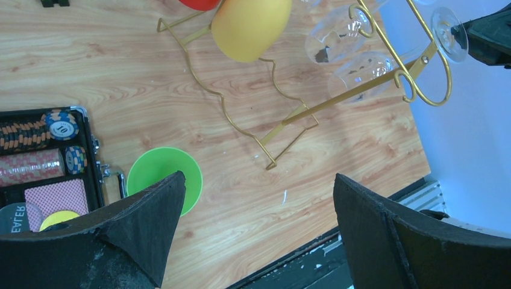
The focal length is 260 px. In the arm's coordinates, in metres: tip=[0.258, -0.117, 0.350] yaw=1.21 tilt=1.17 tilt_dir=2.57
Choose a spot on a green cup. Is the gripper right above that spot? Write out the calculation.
Green cup: pixel (162, 161)
Spot straight below the gripper: (169, 195)
Offset right in the picture ≈ -0.033 m
Offset up in the picture ≈ 0.036 m
Picture right, in the arm's axes = (cos(yaw), sin(yaw)) = (cos(1.21), sin(1.21)) = (0.353, 0.936)
Picture up, in the arm's axes = (-sin(yaw), cos(yaw)) = (-0.936, 0.353)
Move = offset right × picture right + offset up × picture up = -0.033 × (0.353, 0.936) + 0.036 × (-0.936, 0.353) = (-0.045, -0.018) m
Goal = tip + move = (0.258, -0.117) + (-0.045, -0.018) = (0.213, -0.135) m
Length of the move = √((-0.045)² + (-0.018)²) = 0.048 m
Lined up (within 0.02 m)? 0.048 ≥ 0.02, so no
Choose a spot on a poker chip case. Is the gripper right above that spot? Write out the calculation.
Poker chip case: pixel (48, 167)
Spot straight below the gripper: (169, 195)
Offset right in the picture ≈ -0.165 m
Offset up in the picture ≈ 0.031 m
Picture right, in the arm's axes = (cos(yaw), sin(yaw)) = (cos(1.21), sin(1.21)) = (0.353, 0.936)
Picture up, in the arm's axes = (-sin(yaw), cos(yaw)) = (-0.936, 0.353)
Move = offset right × picture right + offset up × picture up = -0.165 × (0.353, 0.936) + 0.031 × (-0.936, 0.353) = (-0.087, -0.143) m
Goal = tip + move = (0.258, -0.117) + (-0.087, -0.143) = (0.171, -0.260) m
Length of the move = √((-0.087)² + (-0.143)²) = 0.167 m
Lined up (within 0.02 m)? 0.167 ≥ 0.02, so no
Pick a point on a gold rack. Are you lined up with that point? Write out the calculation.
Gold rack: pixel (408, 70)
Spot straight below the gripper: (169, 195)
Offset right in the picture ≈ 0.177 m
Offset up in the picture ≈ 0.121 m
Picture right, in the arm's axes = (cos(yaw), sin(yaw)) = (cos(1.21), sin(1.21)) = (0.353, 0.936)
Picture up, in the arm's axes = (-sin(yaw), cos(yaw)) = (-0.936, 0.353)
Move = offset right × picture right + offset up × picture up = 0.177 × (0.353, 0.936) + 0.121 × (-0.936, 0.353) = (-0.051, 0.208) m
Goal = tip + move = (0.258, -0.117) + (-0.051, 0.208) = (0.207, 0.091) m
Length of the move = √((-0.051)² + 0.208²) = 0.214 m
Lined up (within 0.02 m)? 0.214 ≥ 0.02, so no
